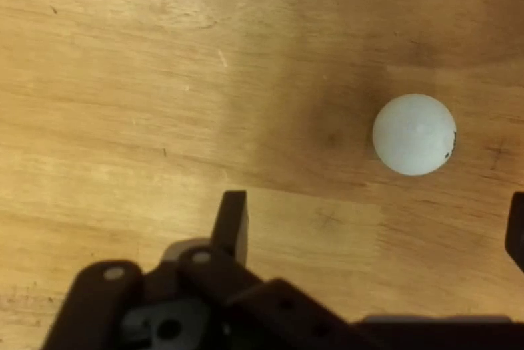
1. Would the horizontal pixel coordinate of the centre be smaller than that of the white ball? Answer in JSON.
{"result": "yes"}
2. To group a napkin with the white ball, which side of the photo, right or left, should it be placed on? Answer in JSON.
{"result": "right"}
